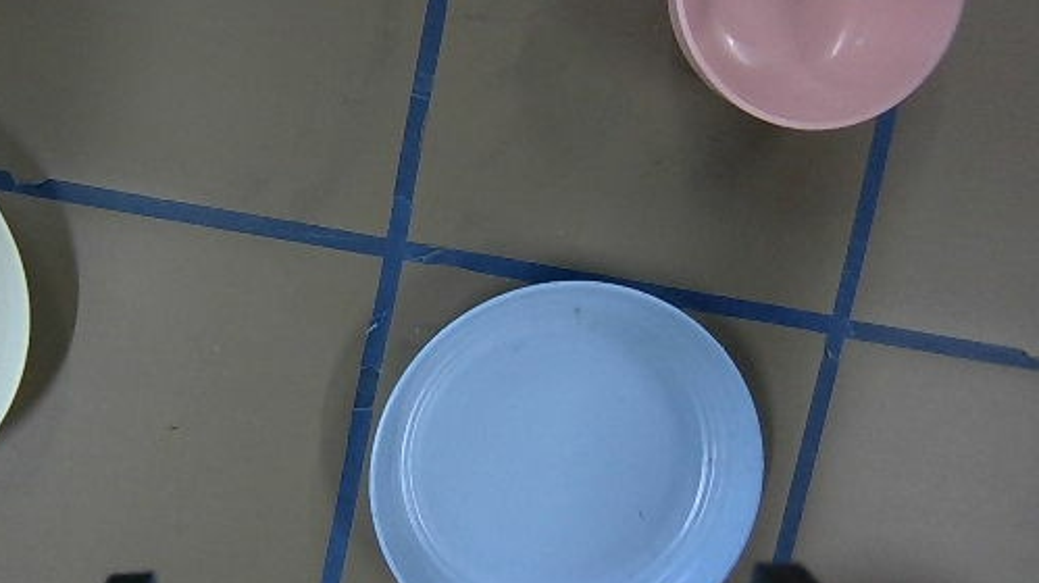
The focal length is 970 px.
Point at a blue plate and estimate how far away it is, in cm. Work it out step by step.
Location: (565, 471)
Endpoints: (369, 474), (763, 474)
Size in pixels = 763 - 369 = 394 px
True size ≈ 20.2 cm
Depth = focal length × true size / size in pixels = 970 × 20.2 / 394 = 49.7 cm
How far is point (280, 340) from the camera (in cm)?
49.5
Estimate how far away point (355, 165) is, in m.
0.49
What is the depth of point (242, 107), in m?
0.48
